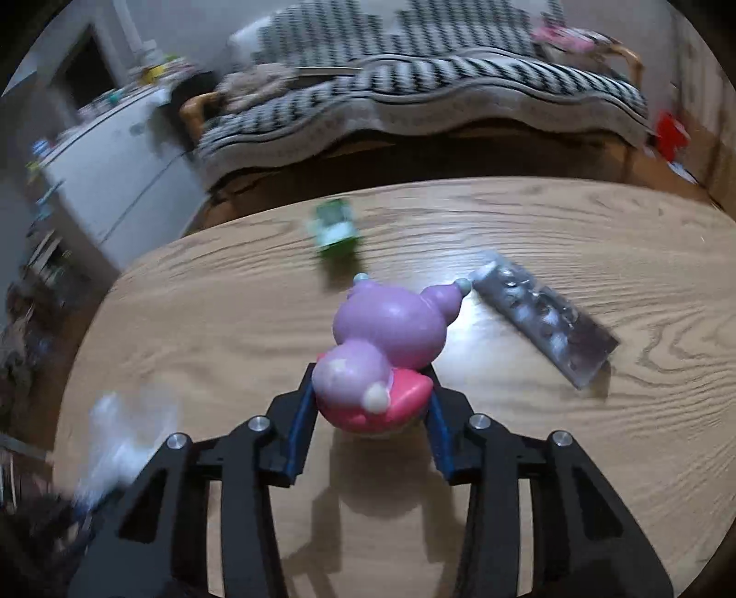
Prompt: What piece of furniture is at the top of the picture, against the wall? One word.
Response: sofa

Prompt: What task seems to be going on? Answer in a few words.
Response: gripping a toy over a table

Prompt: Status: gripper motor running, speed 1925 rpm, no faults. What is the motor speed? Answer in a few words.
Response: 1925 rpm

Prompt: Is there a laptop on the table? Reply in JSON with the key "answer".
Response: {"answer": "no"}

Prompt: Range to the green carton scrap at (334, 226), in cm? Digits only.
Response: 22.5

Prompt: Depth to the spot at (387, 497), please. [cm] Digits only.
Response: 12.4

